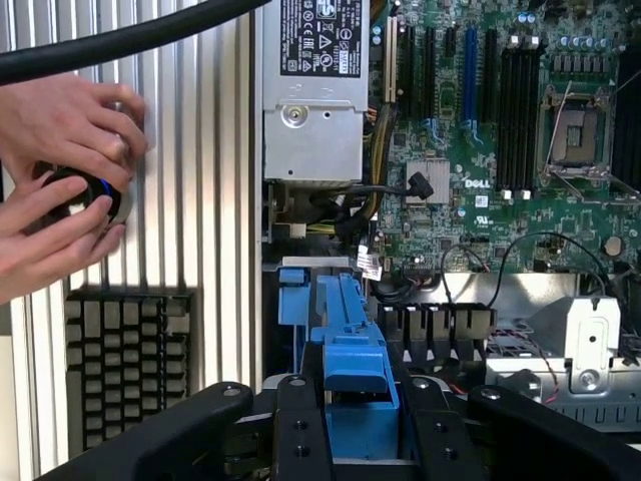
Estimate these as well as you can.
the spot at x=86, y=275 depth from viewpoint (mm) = 420
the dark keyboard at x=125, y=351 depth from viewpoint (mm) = 391
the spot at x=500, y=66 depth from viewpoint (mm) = 397
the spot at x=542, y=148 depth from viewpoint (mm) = 406
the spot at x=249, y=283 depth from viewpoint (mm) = 422
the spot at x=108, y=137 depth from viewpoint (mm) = 359
